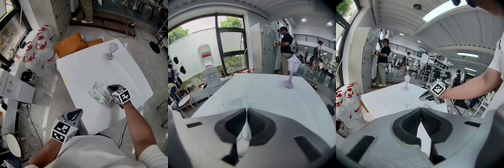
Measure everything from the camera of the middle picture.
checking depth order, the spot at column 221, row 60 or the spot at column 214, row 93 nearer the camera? spot at column 214, row 93
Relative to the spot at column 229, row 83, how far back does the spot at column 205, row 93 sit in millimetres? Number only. 648
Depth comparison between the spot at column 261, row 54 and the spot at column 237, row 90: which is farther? spot at column 261, row 54
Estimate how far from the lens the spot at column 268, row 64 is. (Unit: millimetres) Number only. 1598
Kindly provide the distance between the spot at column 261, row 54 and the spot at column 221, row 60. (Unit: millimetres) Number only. 1184
